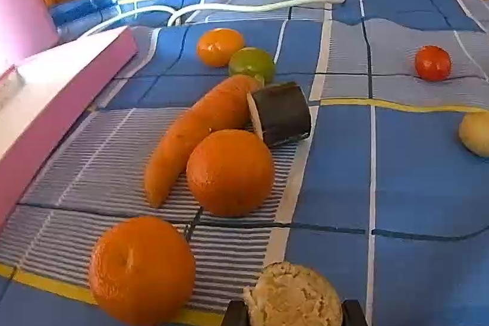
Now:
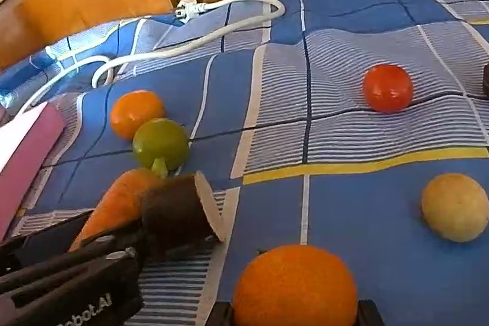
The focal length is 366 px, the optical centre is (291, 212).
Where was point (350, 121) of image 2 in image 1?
[402, 81]
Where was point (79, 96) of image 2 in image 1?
[155, 30]
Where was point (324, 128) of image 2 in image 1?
[382, 82]
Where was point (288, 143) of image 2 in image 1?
[355, 86]
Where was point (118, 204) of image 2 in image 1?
[224, 93]
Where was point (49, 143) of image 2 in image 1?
[122, 61]
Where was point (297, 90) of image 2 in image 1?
[359, 54]
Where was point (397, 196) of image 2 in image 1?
[439, 127]
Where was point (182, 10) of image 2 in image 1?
out of view
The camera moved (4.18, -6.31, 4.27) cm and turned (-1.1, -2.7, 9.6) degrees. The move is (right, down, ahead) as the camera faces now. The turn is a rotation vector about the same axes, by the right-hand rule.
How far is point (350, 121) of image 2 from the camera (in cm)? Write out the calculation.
Match in image 1: (402, 81)
Lens distortion: too large to triangulate
Estimated depth ≈ 19.7 cm
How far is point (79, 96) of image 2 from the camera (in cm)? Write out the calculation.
Match in image 1: (155, 30)
Lens distortion: too large to triangulate
Estimated depth ≈ 29.0 cm
